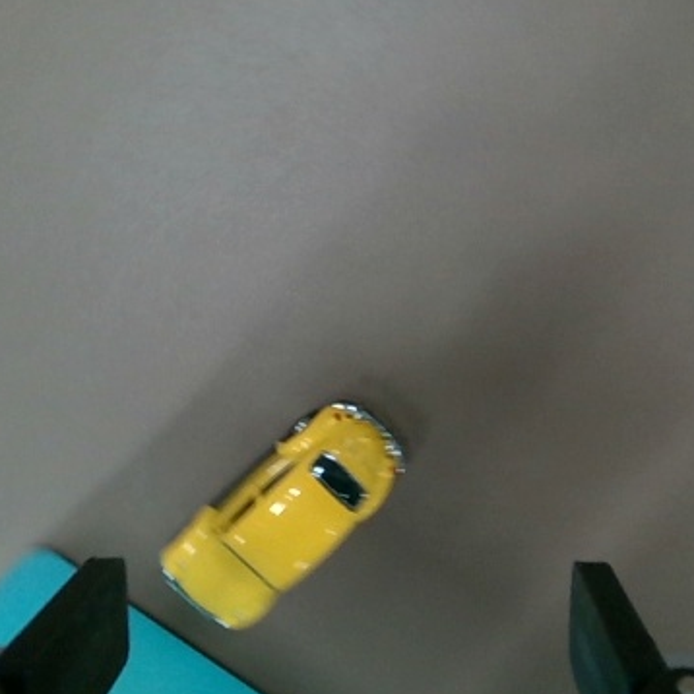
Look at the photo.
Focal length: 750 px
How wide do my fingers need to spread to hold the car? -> Approximately 1.8 inches.
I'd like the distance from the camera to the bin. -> Maybe 11.0 inches.
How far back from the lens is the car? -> 10.5 inches.
